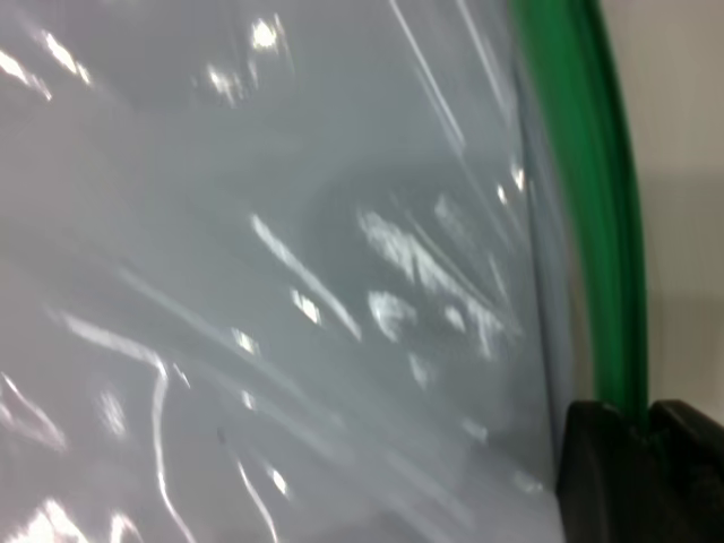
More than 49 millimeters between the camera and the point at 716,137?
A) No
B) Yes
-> B
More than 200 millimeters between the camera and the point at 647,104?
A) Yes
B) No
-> B
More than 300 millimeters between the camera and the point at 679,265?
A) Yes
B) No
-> B
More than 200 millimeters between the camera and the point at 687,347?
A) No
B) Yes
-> A
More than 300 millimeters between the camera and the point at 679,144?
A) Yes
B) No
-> B
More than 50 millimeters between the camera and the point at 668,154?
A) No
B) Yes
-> B
